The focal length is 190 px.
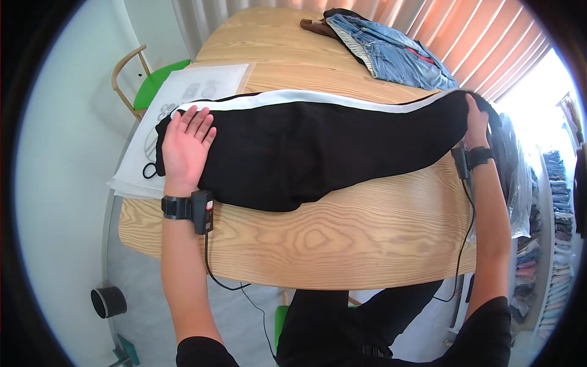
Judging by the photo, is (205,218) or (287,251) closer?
(205,218)

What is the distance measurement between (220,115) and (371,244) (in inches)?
16.48

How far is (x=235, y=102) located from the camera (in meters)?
0.374

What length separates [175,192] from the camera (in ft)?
0.800

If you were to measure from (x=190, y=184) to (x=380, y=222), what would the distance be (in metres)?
0.364

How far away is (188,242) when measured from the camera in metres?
0.254

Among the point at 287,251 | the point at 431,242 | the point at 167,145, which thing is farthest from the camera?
the point at 431,242

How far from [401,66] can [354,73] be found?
0.258m

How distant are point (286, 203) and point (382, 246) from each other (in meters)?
0.216

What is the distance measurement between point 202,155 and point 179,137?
2.30 inches

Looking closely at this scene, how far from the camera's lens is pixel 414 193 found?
391 mm

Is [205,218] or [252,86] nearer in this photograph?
[205,218]

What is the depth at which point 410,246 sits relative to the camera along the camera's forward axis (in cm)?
35.5

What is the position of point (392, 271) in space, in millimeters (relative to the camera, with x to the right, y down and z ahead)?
(188, 170, 338)

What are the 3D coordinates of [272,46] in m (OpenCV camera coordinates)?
(-0.106, -0.498, 0.502)

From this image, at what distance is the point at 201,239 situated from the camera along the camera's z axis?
0.294 metres

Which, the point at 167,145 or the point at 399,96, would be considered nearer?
the point at 167,145

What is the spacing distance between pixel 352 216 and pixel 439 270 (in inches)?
11.38

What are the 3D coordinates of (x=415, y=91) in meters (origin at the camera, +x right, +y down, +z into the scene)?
(0.413, -0.366, 0.529)

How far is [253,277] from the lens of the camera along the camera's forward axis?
30.9 cm

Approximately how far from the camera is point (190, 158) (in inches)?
10.57

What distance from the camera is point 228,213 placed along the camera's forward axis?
1.082 feet

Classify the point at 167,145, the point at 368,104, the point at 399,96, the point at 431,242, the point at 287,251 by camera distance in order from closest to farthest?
the point at 167,145, the point at 287,251, the point at 431,242, the point at 368,104, the point at 399,96
